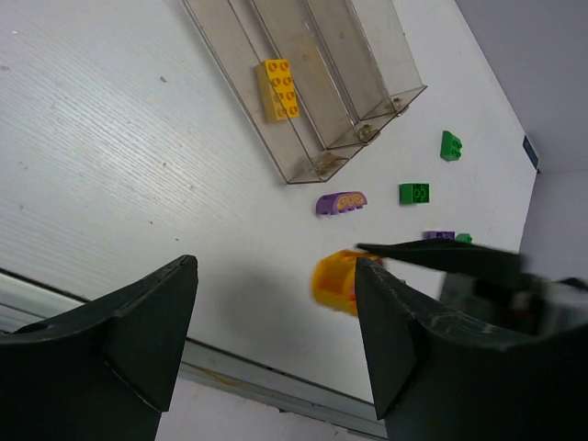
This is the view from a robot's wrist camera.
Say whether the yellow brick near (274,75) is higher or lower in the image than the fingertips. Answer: In the image, the yellow brick near (274,75) appears higher than the fingertips.
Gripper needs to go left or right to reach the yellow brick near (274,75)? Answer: My answer: left.
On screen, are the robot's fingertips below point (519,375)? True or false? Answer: False.
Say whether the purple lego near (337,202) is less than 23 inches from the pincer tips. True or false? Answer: True.
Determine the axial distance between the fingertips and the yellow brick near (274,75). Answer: It's 29.0 centimeters.
